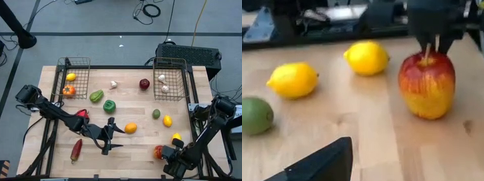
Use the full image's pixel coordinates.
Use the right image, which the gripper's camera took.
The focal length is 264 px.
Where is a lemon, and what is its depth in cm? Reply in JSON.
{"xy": [366, 58], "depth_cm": 41.3}
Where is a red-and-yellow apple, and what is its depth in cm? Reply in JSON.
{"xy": [426, 83], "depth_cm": 31.4}
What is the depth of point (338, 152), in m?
0.090
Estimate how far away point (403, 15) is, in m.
0.354
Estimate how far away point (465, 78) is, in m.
0.425
